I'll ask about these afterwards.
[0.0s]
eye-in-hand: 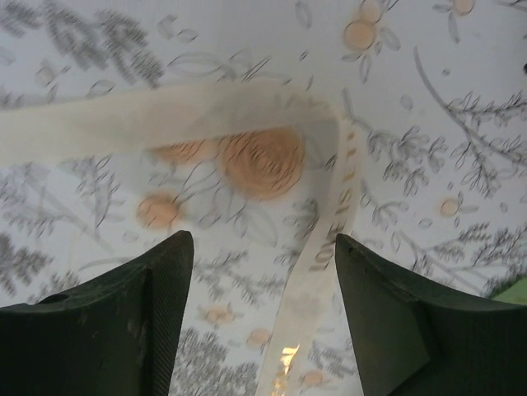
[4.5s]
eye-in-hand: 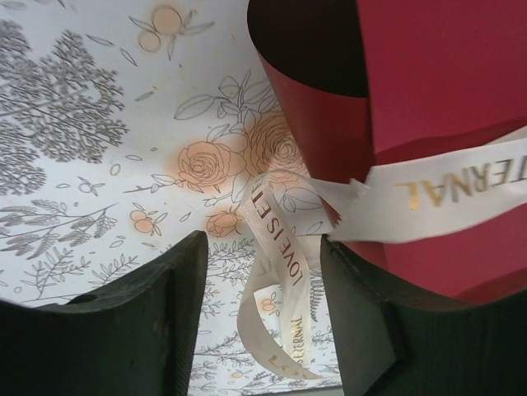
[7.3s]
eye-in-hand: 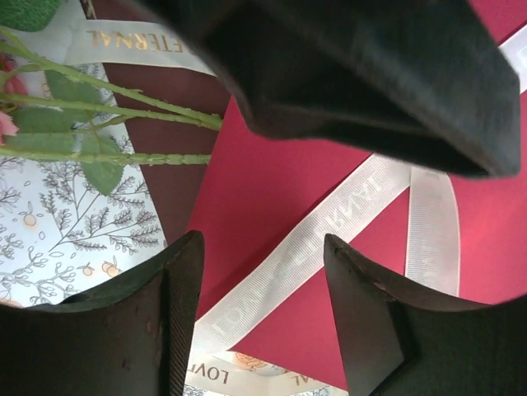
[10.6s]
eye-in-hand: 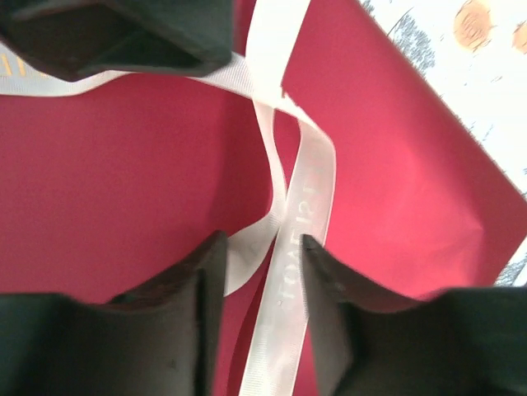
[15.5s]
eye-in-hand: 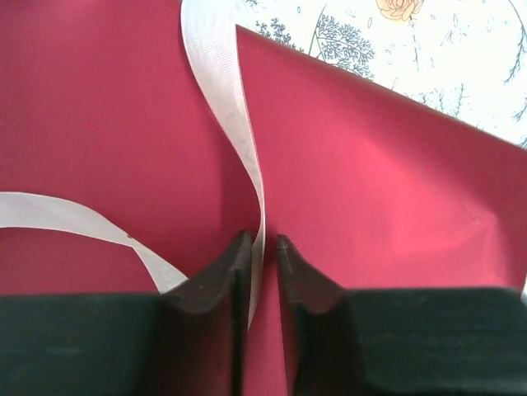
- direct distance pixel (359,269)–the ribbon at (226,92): 10.5 cm
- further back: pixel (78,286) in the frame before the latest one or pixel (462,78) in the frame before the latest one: pixel (462,78) in the frame before the latest one
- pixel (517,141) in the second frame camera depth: 9.6 cm
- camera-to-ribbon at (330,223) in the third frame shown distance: 16.2 cm
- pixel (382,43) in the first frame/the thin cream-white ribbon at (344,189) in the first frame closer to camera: pixel (382,43) in the first frame
